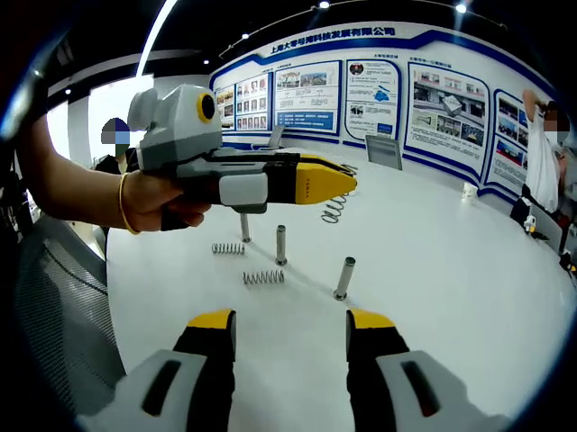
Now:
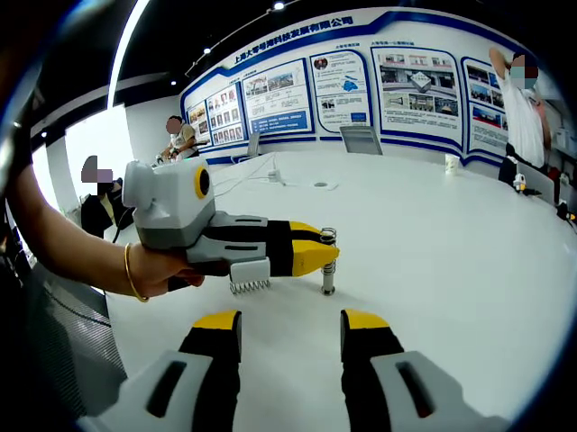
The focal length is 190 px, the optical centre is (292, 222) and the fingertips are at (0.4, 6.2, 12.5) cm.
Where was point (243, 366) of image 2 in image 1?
[238, 365]
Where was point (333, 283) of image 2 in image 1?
[346, 290]
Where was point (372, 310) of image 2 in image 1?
[379, 312]
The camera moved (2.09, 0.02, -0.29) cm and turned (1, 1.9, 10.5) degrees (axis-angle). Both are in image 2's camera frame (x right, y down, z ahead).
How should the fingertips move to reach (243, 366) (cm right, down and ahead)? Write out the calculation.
Same point in image 1: (238, 365)
Lens distortion: too large to triangulate
Depth by eye: about 13.7 cm
Right of the camera: about -4.5 cm
Down from the camera: about 13.6 cm
From the fingertips = (right, down, depth) - fingertips = (-4.5, 13.6, 13.7) - (0.4, 6.2, 12.5) = (-4.9, 7.4, 1.2) cm
Is that point where the fingertips would close? no
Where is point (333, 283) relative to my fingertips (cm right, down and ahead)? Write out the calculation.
Same point in image 1: (346, 290)
Lens distortion: too large to triangulate
Depth by eye: about 20.4 cm
Right of the camera: about 4.7 cm
Down from the camera: about 6.9 cm
From the fingertips = (right, down, depth) - fingertips = (4.7, 6.9, 20.4) - (0.4, 6.2, 12.5) = (4.3, 0.7, 7.9) cm
Is that point where the fingertips would close? no
